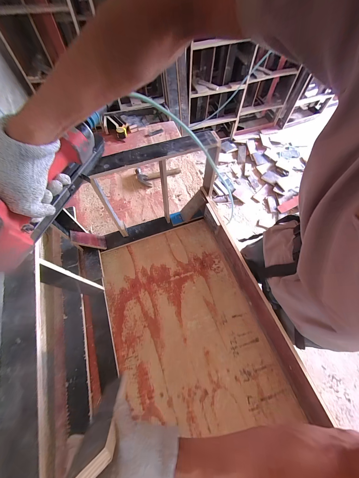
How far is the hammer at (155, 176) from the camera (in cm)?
102.2
